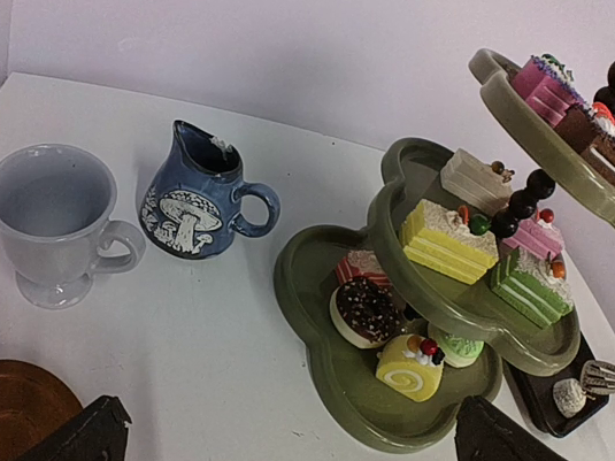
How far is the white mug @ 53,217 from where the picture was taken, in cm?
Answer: 24.5cm
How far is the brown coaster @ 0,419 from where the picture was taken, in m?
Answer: 0.171m
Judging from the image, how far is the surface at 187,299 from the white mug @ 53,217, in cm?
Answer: 12.7cm
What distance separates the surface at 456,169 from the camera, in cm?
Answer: 33.4cm
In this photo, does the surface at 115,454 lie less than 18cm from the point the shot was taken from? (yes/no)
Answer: yes
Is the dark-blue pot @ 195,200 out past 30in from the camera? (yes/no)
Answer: no
